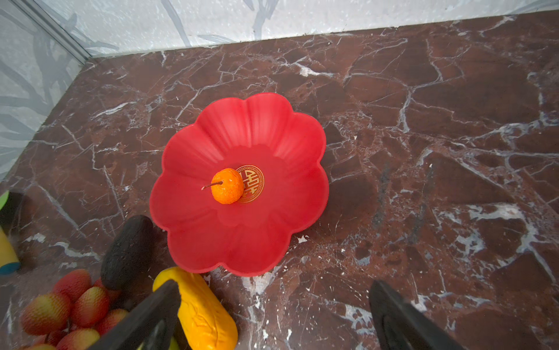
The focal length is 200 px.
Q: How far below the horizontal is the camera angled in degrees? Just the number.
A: 63
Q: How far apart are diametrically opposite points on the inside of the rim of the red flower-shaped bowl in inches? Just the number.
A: 9.2
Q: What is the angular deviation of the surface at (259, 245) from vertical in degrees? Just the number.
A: 49
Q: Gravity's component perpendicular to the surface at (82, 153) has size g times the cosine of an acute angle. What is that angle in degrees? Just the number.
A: 0
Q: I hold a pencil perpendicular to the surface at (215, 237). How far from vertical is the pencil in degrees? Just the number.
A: 42
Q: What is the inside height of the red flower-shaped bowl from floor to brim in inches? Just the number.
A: 1.9
